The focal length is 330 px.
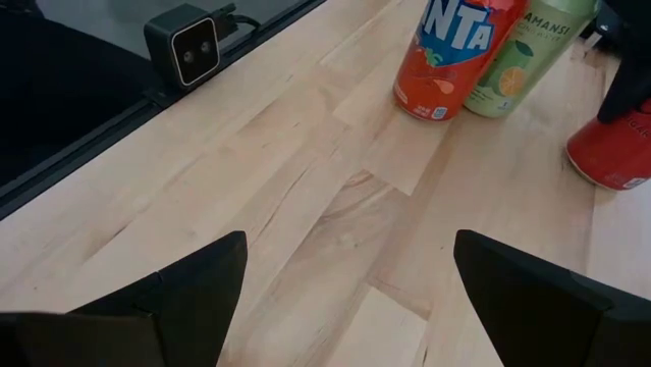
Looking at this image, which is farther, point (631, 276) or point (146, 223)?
point (631, 276)

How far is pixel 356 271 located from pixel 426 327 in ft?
0.18

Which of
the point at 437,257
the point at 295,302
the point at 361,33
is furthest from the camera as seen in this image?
the point at 361,33

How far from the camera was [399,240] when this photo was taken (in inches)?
9.07

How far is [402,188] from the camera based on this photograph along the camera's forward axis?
257 millimetres

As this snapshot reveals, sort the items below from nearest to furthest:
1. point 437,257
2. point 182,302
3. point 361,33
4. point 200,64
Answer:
point 182,302
point 437,257
point 200,64
point 361,33

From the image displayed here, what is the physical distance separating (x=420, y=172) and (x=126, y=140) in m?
0.23

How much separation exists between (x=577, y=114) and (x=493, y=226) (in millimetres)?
209

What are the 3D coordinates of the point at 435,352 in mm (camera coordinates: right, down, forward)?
(65, 99, 192)

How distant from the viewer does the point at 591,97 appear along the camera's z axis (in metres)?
0.38

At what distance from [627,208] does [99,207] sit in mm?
417

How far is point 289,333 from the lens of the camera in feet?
0.60

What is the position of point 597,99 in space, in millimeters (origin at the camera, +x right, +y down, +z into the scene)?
(317, -98, 381)

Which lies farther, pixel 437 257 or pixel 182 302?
pixel 437 257

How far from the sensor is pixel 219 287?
0.275 ft

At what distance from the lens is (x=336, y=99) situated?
0.30 meters

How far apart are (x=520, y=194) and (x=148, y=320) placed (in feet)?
0.96

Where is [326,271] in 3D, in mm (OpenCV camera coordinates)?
(1, 56, 208)

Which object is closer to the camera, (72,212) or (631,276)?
(72,212)

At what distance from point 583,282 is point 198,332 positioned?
8.4 cm

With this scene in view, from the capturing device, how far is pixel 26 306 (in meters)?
0.17

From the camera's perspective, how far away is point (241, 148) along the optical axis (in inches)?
9.88

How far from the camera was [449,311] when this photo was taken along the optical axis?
20.8 cm
